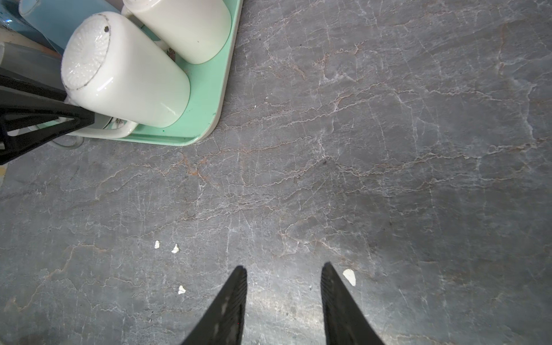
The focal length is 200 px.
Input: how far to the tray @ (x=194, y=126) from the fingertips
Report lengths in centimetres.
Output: 21 centimetres.
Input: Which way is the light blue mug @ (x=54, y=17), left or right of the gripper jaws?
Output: Left.
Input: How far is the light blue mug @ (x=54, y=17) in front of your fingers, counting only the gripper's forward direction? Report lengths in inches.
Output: 8 inches.
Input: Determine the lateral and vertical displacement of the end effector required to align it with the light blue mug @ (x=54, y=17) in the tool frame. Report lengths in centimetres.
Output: Left by 24 centimetres, then up by 13 centimetres.
